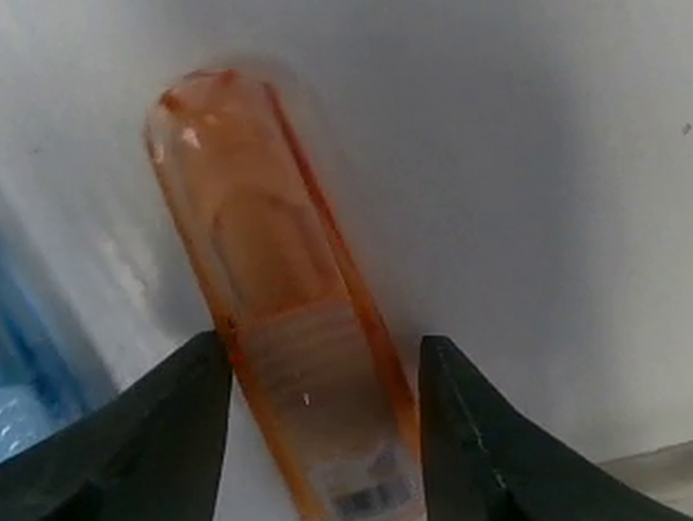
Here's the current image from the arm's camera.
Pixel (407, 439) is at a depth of 14.5 centimetres.
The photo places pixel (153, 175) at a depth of 13.6 centimetres.
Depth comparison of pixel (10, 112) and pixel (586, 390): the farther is pixel (586, 390).
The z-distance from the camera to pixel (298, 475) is 14.6 centimetres.
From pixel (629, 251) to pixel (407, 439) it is 4.8 centimetres.
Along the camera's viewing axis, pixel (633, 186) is 13.8 centimetres out.
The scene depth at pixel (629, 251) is 14.3 centimetres.
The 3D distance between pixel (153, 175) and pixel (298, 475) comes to 5.4 centimetres.
